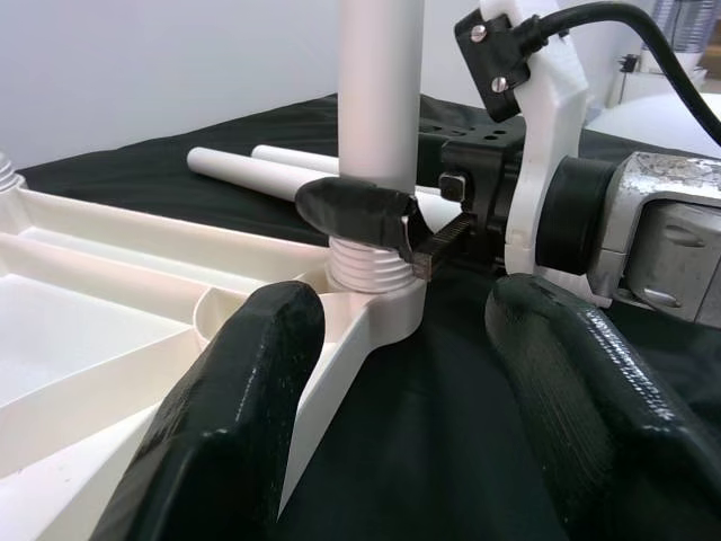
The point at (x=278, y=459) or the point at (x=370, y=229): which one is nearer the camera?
Should be the point at (x=278, y=459).
